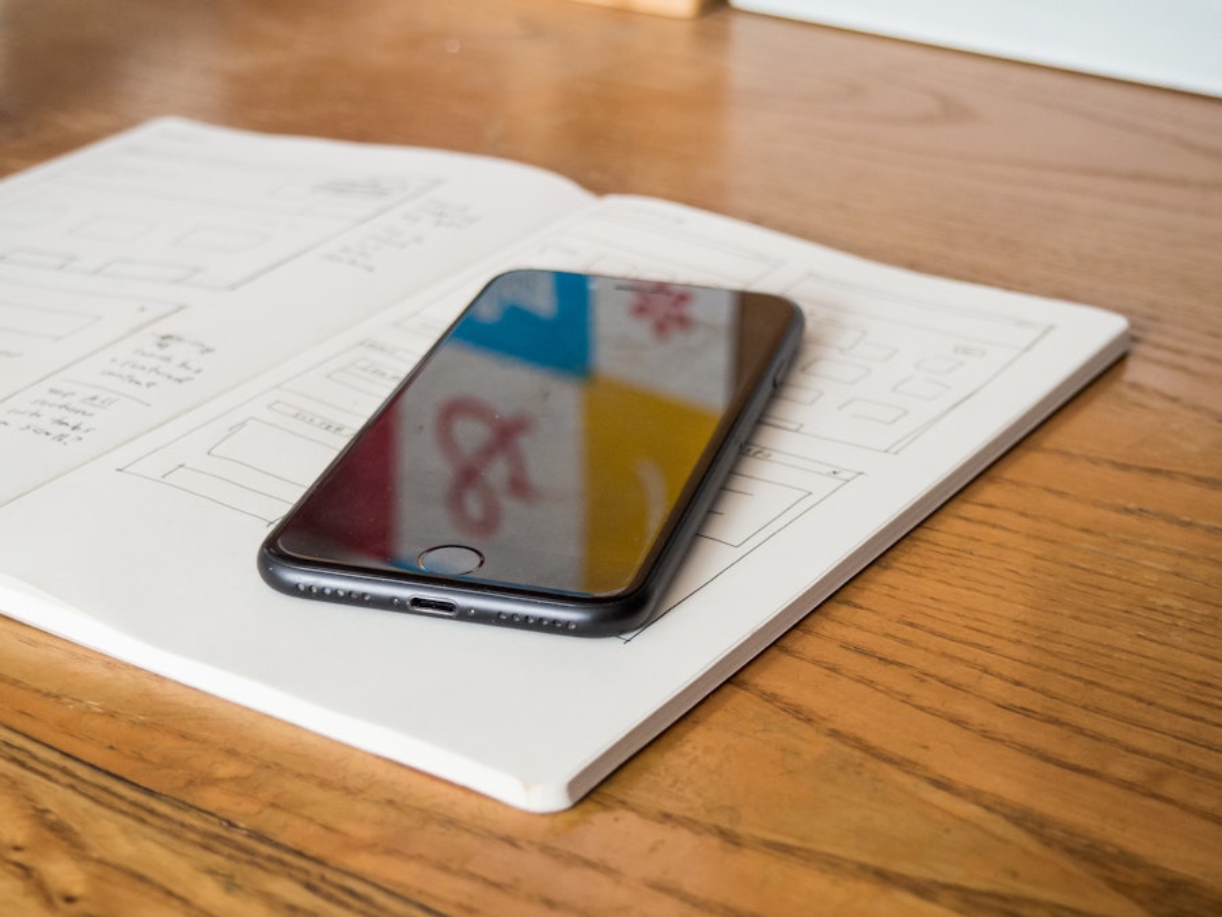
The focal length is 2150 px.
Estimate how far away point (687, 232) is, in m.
0.542
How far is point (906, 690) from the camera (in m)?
0.380
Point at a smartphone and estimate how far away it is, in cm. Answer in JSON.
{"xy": [543, 454], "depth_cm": 41.5}
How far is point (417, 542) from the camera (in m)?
0.390
